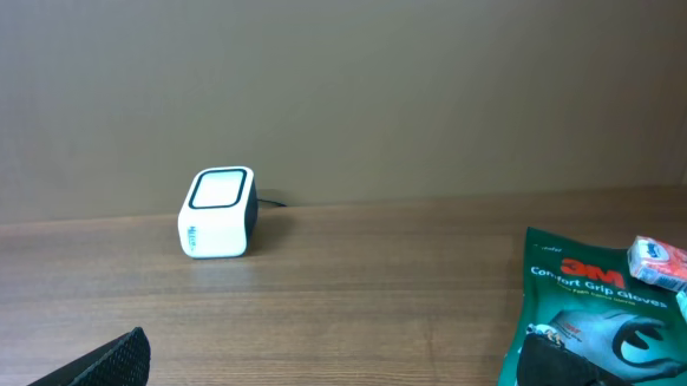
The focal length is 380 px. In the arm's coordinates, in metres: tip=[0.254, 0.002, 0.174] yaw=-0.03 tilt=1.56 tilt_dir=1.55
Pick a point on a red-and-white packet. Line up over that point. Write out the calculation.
Red-and-white packet: at (668, 262)
Going straight down, the gripper lands: below the image
Error right in the image ≈ 0.319 m
Error up in the image ≈ 0.251 m
Image right, in the arm's axes = (cos(yaw), sin(yaw)) = (cos(-0.03), sin(-0.03)) = (1.000, -0.030)
Image up, in the arm's axes = (-sin(yaw), cos(yaw)) = (0.030, 1.000)
Move = error right × image right + error up × image up = 0.319 × (1.000, -0.030) + 0.251 × (0.030, 1.000) = (0.327, 0.241) m
Goal = tip + move = (0.254, 0.002) + (0.327, 0.241) = (0.581, 0.243) m
Distance to move = √(0.327² + 0.241²) = 0.406 m
Lined up to begin with (within 0.02 m)? 0.406 ≥ 0.02, so no
